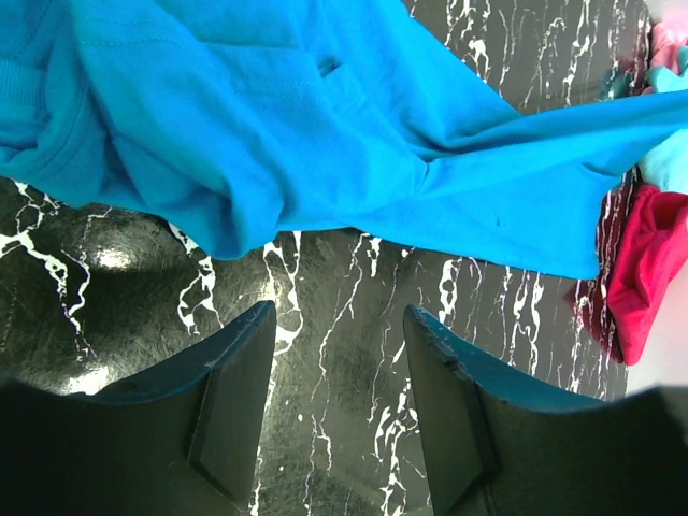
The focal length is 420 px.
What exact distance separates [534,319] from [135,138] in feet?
1.40

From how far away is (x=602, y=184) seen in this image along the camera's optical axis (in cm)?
50.2

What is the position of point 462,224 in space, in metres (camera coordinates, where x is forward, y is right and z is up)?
(0.318, 0.089, 0.029)

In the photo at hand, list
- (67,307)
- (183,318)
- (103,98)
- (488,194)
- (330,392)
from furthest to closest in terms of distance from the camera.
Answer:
(488,194) → (330,392) → (183,318) → (67,307) → (103,98)

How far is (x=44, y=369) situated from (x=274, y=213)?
4.40 inches

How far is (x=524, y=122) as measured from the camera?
30.3 cm

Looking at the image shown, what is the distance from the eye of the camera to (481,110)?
318 mm

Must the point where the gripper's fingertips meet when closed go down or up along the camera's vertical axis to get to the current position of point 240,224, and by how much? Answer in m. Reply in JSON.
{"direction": "up", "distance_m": 0.036}

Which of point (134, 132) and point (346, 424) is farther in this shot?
point (346, 424)

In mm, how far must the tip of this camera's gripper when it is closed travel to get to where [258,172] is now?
74

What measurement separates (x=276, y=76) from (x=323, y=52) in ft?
0.15

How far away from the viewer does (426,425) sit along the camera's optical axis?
4.51 inches

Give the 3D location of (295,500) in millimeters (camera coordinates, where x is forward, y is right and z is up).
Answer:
(251, -30, -144)

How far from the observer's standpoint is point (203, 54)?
0.528 feet

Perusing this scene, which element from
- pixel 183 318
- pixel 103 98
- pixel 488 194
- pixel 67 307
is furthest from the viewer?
pixel 488 194

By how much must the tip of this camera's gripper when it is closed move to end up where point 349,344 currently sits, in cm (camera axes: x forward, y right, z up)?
(12.4, 0.5, -3.4)

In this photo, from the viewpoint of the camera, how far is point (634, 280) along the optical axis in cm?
60.2

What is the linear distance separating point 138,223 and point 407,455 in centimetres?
25.6

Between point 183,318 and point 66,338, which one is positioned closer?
point 66,338

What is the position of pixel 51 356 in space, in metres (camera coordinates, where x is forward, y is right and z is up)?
(0.165, -0.117, -0.038)

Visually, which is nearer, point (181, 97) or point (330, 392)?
point (181, 97)

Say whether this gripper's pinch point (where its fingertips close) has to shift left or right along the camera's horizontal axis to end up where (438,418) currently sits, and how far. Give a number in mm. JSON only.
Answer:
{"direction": "right", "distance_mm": 24}

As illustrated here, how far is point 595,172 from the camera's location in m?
0.48

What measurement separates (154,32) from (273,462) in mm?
218

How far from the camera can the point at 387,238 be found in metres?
0.27

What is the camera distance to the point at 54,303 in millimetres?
164

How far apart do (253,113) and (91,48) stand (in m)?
0.06
